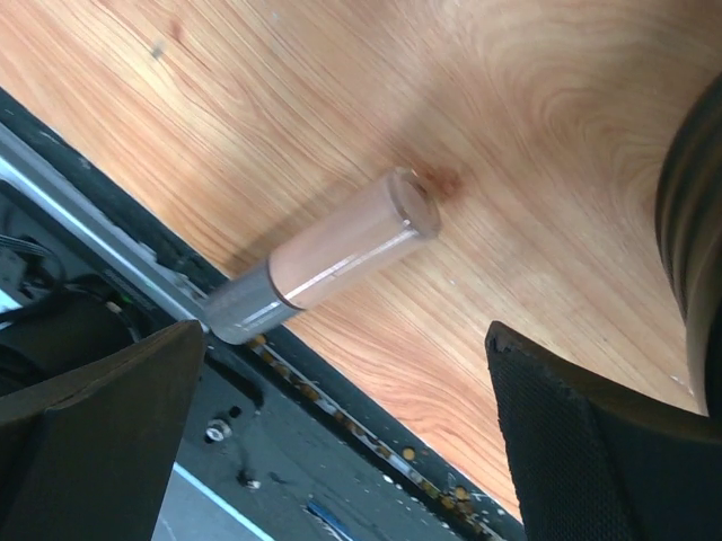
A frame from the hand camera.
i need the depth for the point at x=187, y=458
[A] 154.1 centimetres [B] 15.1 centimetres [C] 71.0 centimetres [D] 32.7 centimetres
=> D
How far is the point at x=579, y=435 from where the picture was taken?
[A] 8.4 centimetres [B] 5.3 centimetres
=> A
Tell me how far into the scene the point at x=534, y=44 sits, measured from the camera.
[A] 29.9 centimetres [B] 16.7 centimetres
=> B
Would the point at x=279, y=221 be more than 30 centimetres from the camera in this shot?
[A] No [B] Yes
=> A
